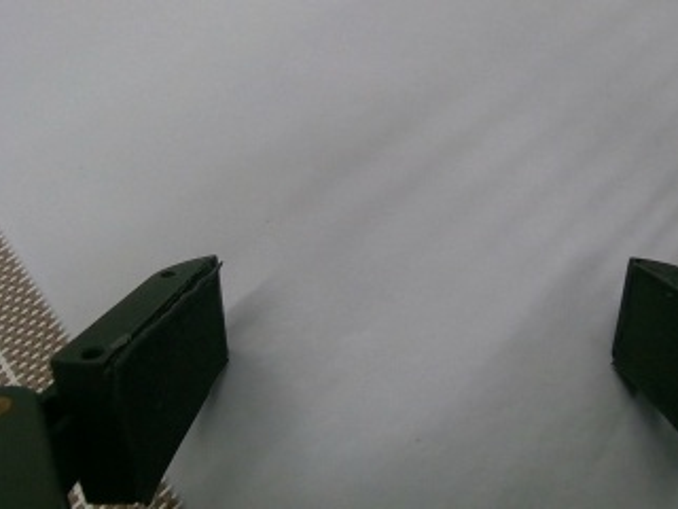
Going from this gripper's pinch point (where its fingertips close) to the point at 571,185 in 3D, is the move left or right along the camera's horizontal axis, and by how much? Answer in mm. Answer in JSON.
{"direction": "right", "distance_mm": 40}

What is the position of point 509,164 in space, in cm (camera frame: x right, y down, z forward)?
(4.5, -2.4, 11.8)

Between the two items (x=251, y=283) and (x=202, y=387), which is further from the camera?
(x=251, y=283)

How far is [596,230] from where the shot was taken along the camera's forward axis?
10.7cm

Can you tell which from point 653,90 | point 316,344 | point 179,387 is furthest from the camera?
point 653,90

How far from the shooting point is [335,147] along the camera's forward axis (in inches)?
4.90

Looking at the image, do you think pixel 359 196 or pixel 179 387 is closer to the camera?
pixel 179 387

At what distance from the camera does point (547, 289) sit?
101mm

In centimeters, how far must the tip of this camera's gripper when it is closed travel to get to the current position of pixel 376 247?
1.4

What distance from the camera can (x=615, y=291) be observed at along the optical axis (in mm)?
99

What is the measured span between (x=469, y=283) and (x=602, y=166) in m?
0.051

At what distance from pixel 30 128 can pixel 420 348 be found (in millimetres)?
124

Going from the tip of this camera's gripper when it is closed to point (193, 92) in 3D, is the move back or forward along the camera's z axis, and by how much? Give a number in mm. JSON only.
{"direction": "forward", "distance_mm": 27}

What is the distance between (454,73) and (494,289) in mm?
70

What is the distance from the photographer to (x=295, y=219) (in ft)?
0.377

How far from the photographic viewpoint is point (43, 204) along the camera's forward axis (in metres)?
0.123

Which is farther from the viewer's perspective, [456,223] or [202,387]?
[456,223]

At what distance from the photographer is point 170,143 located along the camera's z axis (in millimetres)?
129

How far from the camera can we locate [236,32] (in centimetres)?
14.9

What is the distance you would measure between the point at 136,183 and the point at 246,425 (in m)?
0.070

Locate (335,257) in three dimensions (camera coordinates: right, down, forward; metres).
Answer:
(0.000, 0.001, 0.109)

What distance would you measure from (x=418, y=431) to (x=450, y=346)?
0.062 feet

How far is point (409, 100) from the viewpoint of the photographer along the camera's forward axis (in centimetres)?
13.1

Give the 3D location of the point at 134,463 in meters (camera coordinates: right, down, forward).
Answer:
(-0.027, 0.028, 0.064)

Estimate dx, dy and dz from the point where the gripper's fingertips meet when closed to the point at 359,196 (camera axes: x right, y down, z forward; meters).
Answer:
(-0.015, -0.021, 0.006)

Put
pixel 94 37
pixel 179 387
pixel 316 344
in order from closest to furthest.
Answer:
pixel 179 387
pixel 316 344
pixel 94 37
